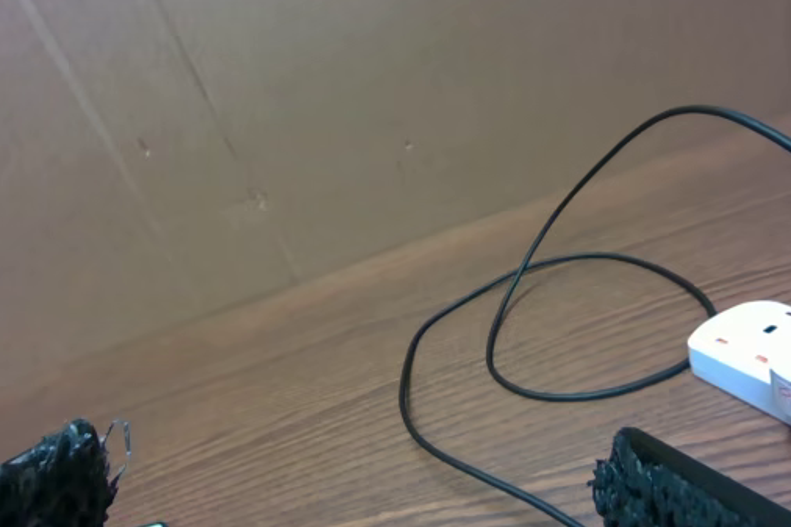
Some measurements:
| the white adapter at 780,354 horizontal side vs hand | right |
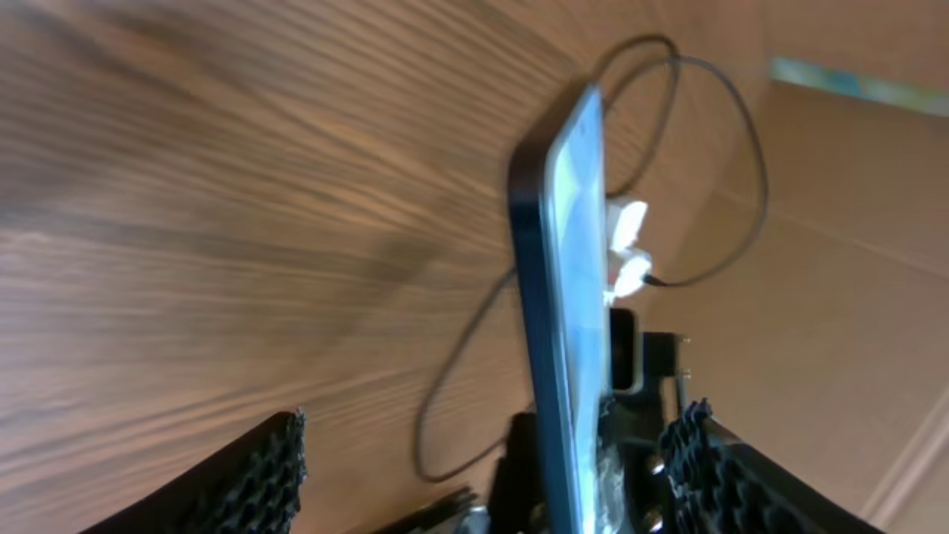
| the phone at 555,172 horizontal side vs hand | right |
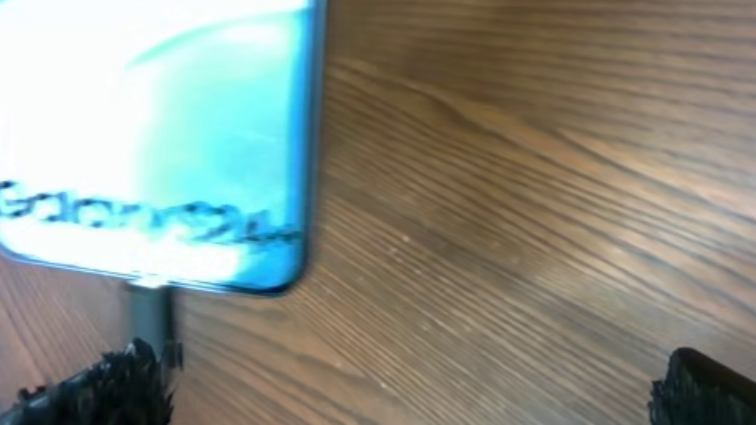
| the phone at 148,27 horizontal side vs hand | left |
